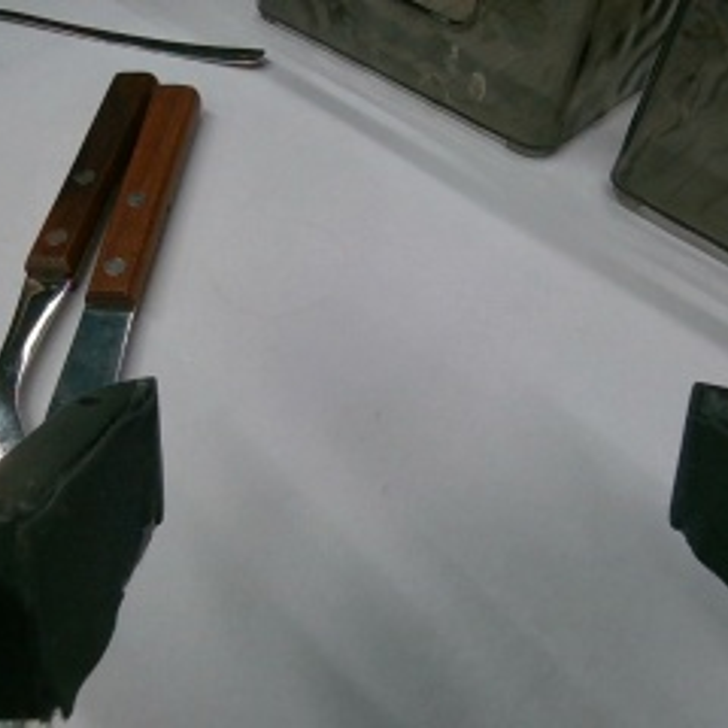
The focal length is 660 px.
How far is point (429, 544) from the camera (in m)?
0.14
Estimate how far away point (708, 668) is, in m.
0.12
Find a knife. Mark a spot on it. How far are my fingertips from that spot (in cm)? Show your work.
Where the fingertips would meet: pixel (403, 402), depth ≈ 11.2 cm
Knife: pixel (150, 189), depth ≈ 19.2 cm
Forward = object depth - fingertip depth = 19.2 - 11.2 = 8.0 cm
Right of the fingertips ≈ -6.7 cm
Down from the fingertips ≈ -5.7 cm
Total distance = √(forward² + right² + down²) = √(8.0² + (-6.7)² + (-5.7)²) = 11.9 cm
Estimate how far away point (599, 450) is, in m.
0.15
